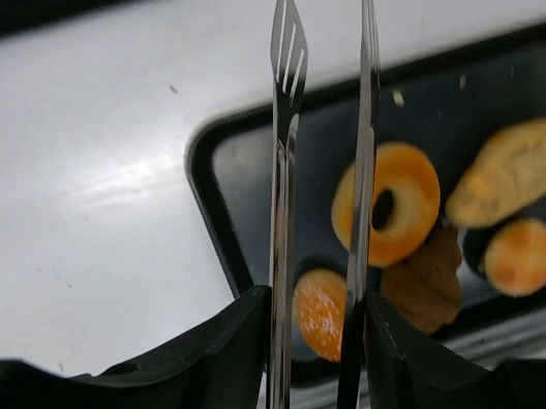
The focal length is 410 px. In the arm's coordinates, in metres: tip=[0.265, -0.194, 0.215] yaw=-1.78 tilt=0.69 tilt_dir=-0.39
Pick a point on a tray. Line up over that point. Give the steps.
Tray: at (536, 71)
Spot straight below the gripper: (290, 223)
Error right in the image: about 0.207 m
Error up in the image: about 0.128 m
Image right, in the arm's axes = (cos(yaw), sin(yaw)) = (cos(-1.78), sin(-1.78)) = (-0.208, -0.978)
Image up, in the arm's axes = (-sin(yaw), cos(yaw)) = (0.978, -0.208)
Move = error right * image right + error up * image up = 0.207 * (-0.208, -0.978) + 0.128 * (0.978, -0.208) = (0.082, -0.229) m
Target = tip + move = (0.265, -0.194) + (0.082, -0.229) = (0.347, -0.423) m
Distance to move = sqrt(0.082^2 + (-0.229)^2) = 0.243 m
Lined up before the move (within 0.02 m)? 0.243 >= 0.02, so no
